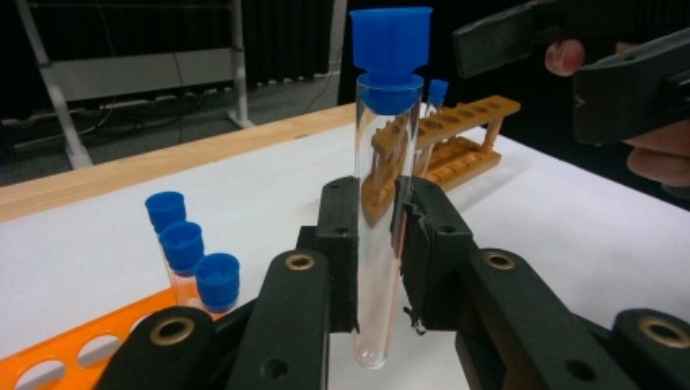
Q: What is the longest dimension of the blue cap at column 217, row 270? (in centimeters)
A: 2.2
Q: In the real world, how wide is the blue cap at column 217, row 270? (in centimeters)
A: 1.4
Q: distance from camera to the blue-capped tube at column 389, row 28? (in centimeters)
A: 5.8
